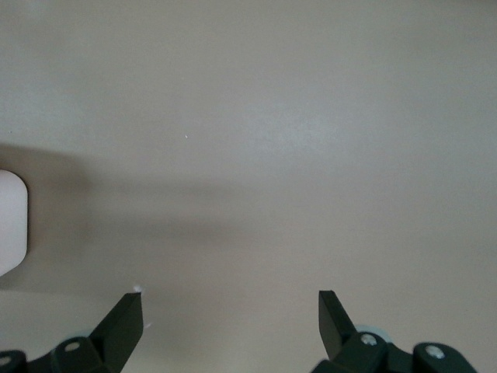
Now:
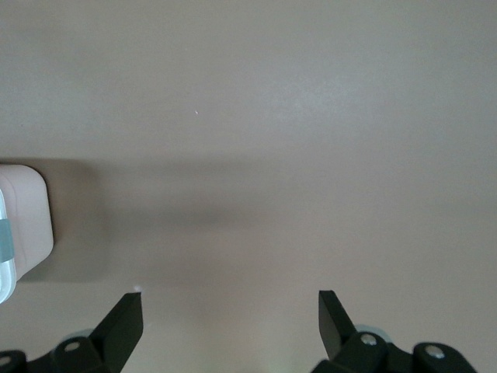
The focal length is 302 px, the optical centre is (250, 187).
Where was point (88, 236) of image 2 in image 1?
[64, 246]
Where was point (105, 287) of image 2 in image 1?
[75, 300]
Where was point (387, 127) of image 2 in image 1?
[359, 166]
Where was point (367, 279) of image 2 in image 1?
hidden
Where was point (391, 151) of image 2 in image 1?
[362, 188]
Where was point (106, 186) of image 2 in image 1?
[90, 198]
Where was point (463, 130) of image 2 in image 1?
[425, 175]
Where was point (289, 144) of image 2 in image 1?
[270, 174]
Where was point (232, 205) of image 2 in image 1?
[212, 226]
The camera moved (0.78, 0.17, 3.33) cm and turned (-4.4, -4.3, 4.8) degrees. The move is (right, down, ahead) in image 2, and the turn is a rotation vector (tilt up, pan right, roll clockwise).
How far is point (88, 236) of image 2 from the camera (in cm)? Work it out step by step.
Match in image 1: (64, 246)
Lens distortion: small
With the camera's turn undone = (64, 246) rotated by (4.4, 4.3, -4.8) degrees = (100, 234)
Parallax in x = 100 - 88 = 12 px
Pixels from centre = 100 - 250 = -150 px
Depth = (focal length * move right - pixels from centre * move ahead) / parallax = (302 * 0.78 - (-150) * 3.33) / 12 = (235.56 - (-499.5)) / 12 = 735.06 / 12 = 61.3 cm
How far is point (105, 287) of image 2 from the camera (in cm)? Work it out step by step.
Match in image 1: (75, 300)
Lens distortion: small
With the camera's turn undone = (75, 300) rotated by (4.4, 4.3, -4.8) degrees = (116, 283)
Parallax in x = 116 - 105 = 11 px
Pixels from centre = 116 - 250 = -134 px
Depth = (focal length * move right - pixels from centre * move ahead) / parallax = (302 * 0.78 - (-134) * 3.33) / 11 = (235.56 - (-446.22)) / 11 = 681.78 / 11 = 62.0 cm
